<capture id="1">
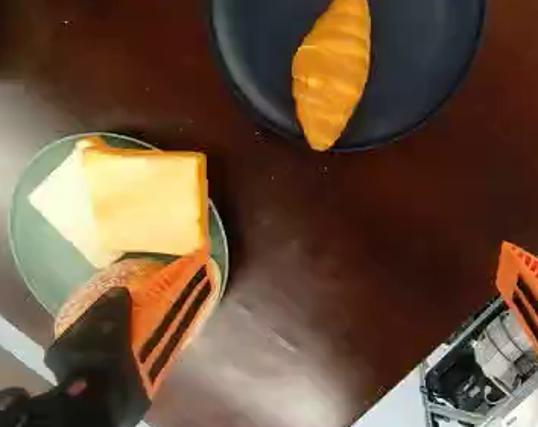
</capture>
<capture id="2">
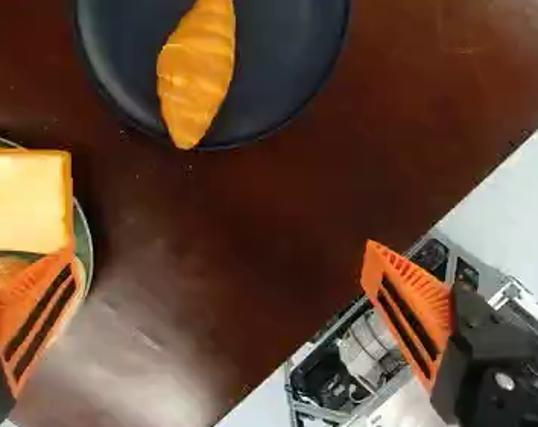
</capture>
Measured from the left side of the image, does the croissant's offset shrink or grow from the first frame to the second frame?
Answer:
Shrink.
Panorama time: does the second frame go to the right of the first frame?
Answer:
Yes.
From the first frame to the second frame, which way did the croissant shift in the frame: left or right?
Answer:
Left.
